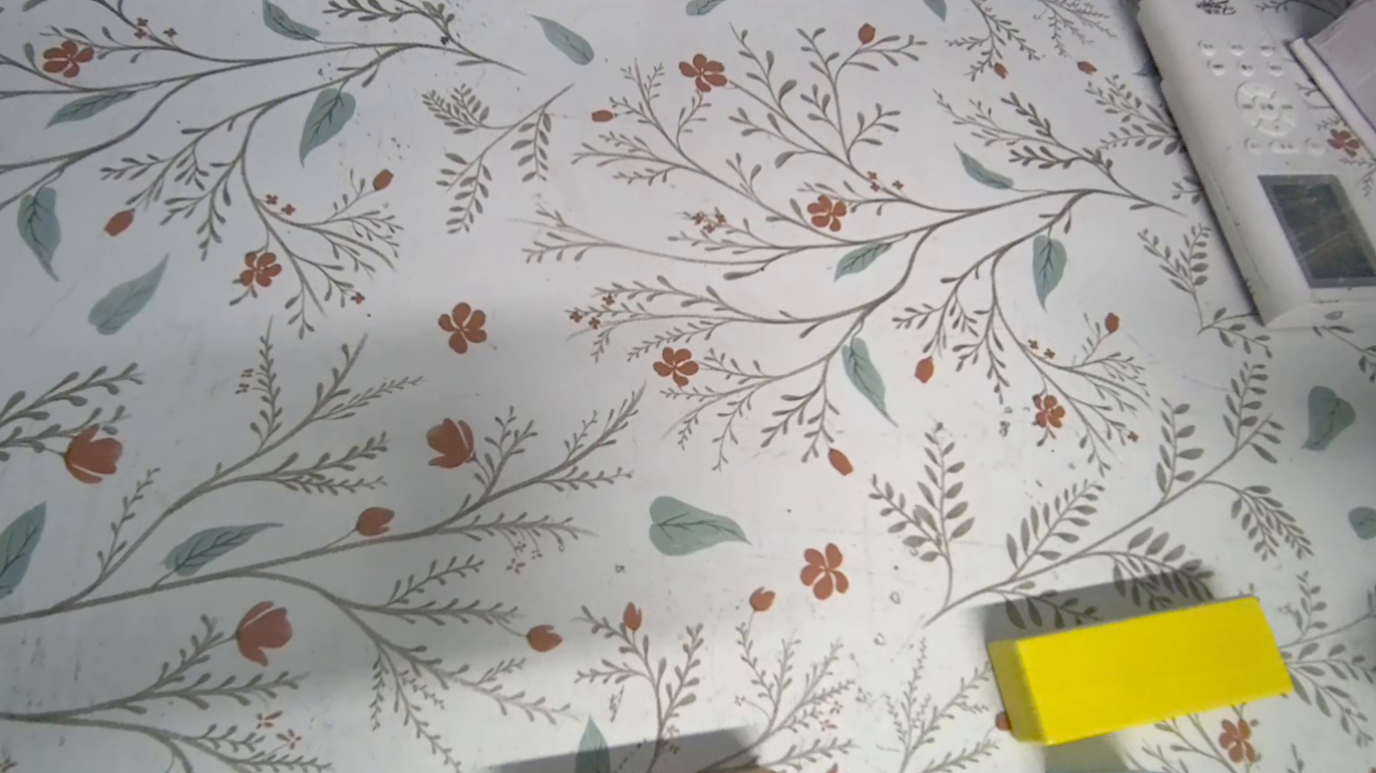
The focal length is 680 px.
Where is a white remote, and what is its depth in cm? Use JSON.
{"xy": [1282, 182], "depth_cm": 27.4}
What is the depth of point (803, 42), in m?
0.289
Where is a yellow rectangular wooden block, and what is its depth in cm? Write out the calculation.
Position in the image: (1095, 680)
Edges: (1003, 697), (1278, 647)
Size in pixels = √((1278 - 1003)² + (697 - 647)²) = 280 px
True size ≈ 9.2 cm
Depth = focal length · true size / size in pixels = 680 · 9.2 / 280 = 22.3 cm
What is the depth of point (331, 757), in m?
0.188
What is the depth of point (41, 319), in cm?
21.5
